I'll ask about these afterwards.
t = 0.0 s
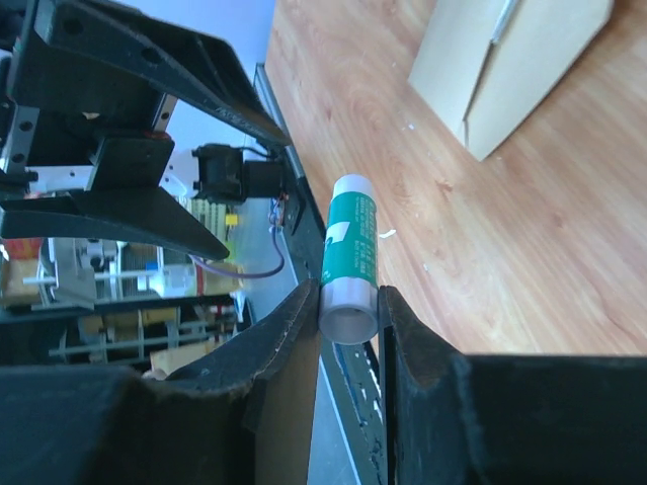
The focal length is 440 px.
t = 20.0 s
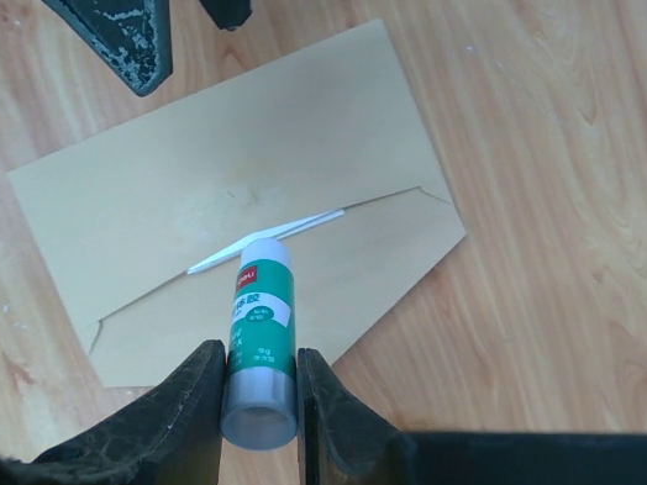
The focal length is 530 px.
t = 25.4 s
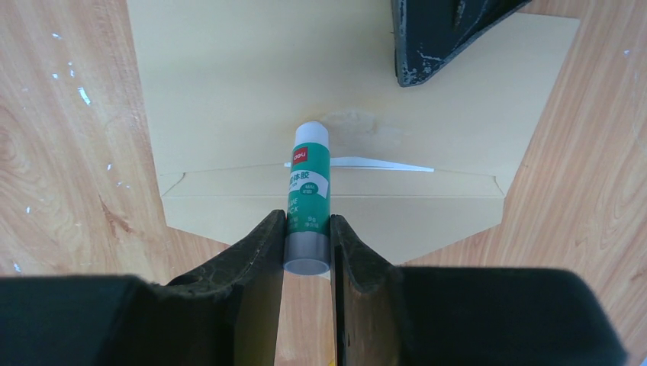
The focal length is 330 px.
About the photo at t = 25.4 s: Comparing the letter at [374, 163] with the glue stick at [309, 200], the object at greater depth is the letter.
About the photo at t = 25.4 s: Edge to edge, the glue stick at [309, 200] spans 1.8 cm.
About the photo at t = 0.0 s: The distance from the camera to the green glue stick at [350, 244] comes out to 14.7 cm.
